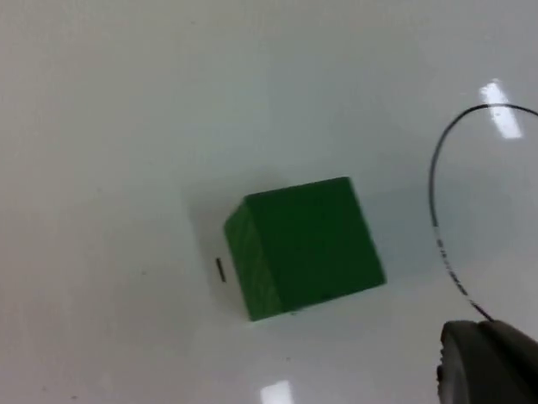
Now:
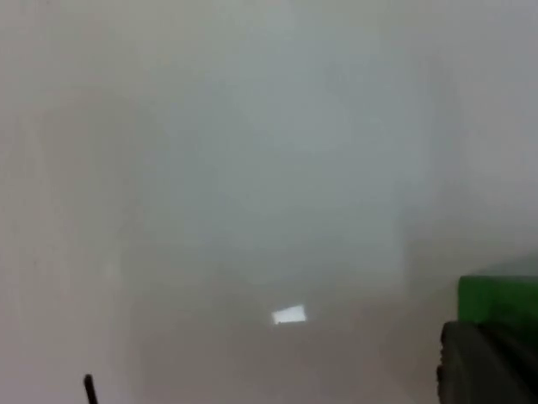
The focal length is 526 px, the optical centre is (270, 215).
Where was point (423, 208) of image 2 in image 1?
[370, 195]
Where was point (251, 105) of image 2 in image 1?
[283, 145]
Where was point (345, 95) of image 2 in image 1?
[327, 141]
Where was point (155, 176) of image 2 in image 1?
[240, 176]
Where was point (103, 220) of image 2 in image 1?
[218, 195]
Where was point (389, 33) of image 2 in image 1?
[347, 113]
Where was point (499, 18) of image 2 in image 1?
[402, 106]
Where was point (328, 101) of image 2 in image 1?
[319, 144]
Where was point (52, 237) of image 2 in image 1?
[196, 202]
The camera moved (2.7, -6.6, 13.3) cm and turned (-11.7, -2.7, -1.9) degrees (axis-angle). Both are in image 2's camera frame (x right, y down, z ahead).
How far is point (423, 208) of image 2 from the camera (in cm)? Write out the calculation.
Match in image 1: (370, 195)
Lens distortion: small
With the camera's turn undone = (370, 195) rotated by (11.7, 2.7, 1.9) degrees = (402, 88)
Parallax in y = 88 − 208 = -120 px
Pixels from centre = 88 − 215 = -127 px
Depth = (focal length × move down − pixels from centre × move ahead) / parallax = (526 × (-6.6) − (-127) × 13.3) / (-120) = (-3471.6 − (-1689.1)) / (-120) = -1782.5 / (-120) = 14.9 cm
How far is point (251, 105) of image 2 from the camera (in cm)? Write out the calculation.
Match in image 1: (283, 145)
Lens distortion: small
With the camera's turn undone = (283, 145) rotated by (11.7, 2.7, 1.9) degrees = (313, 32)
Parallax in y = 32 − 105 = -73 px
Pixels from centre = 32 − 215 = -183 px
Depth = (focal length × move down − pixels from centre × move ahead) / parallax = (526 × (-6.6) − (-183) × 13.3) / (-73) = (-3471.6 − (-2433.9)) / (-73) = -1037.7 / (-73) = 14.2 cm
